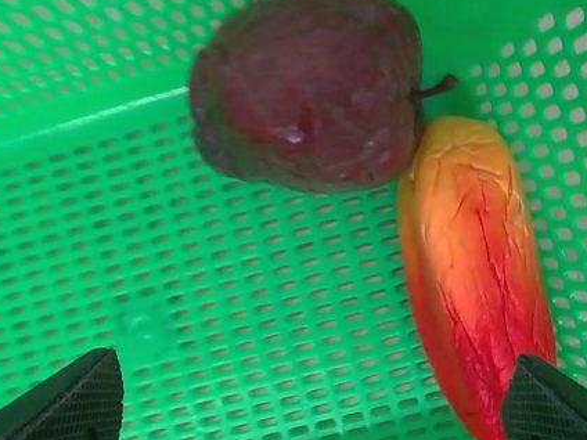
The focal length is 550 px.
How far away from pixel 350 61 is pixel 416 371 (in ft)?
0.434

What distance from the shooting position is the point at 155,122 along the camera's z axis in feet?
0.762

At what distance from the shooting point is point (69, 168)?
237 millimetres

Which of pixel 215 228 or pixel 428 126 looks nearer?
pixel 428 126

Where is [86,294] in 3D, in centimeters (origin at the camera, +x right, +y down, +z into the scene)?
(-8.9, 3.2, 23.8)

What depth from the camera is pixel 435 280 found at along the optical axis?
17.8cm

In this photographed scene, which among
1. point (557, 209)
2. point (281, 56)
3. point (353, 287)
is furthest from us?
point (353, 287)

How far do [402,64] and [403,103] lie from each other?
0.012 meters

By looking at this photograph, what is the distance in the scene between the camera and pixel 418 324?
7.83 inches

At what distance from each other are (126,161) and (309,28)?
11.2 cm

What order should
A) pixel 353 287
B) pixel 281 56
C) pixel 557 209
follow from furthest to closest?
pixel 353 287, pixel 557 209, pixel 281 56

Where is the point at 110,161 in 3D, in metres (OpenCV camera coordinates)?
(-0.079, -0.025, 0.235)

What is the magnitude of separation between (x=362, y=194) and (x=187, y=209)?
74 millimetres

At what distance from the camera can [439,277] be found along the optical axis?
17.7cm

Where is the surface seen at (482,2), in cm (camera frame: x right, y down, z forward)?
(6.2, -7.2, 17.4)

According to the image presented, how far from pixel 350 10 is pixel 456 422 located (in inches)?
6.56

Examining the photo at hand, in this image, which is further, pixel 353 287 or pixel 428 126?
pixel 353 287

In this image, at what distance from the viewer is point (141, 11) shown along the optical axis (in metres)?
0.180

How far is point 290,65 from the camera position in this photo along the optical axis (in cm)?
15.9

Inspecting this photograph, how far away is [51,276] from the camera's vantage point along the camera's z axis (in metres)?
0.240

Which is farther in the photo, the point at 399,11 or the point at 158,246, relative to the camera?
the point at 158,246

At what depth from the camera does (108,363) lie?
91 millimetres

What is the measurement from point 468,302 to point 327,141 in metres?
0.070
